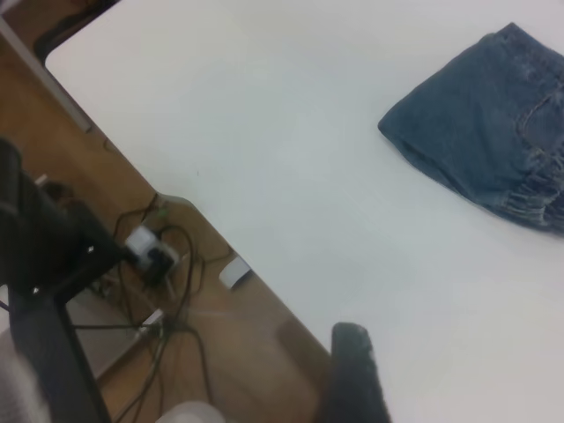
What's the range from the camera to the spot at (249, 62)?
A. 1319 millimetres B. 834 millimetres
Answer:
B. 834 millimetres
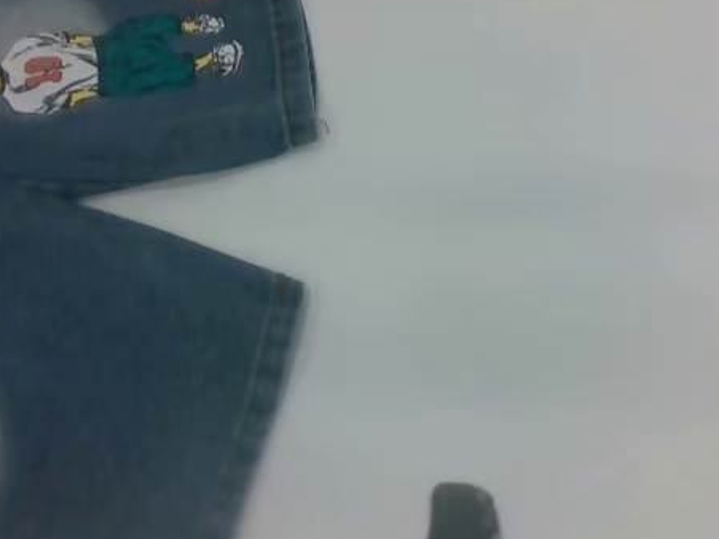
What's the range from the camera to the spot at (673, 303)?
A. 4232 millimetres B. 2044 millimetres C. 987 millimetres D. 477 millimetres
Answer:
D. 477 millimetres
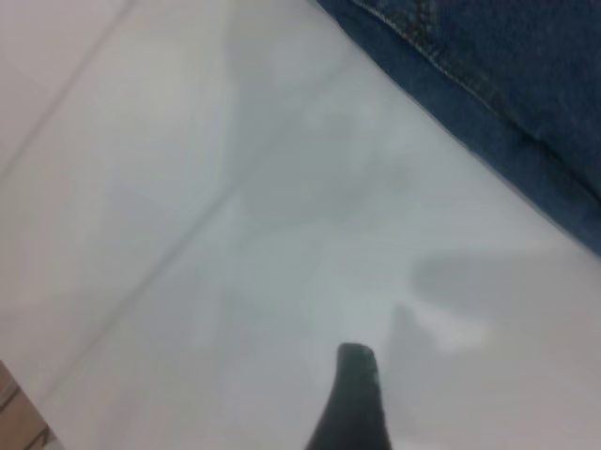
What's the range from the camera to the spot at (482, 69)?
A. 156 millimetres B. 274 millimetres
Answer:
B. 274 millimetres
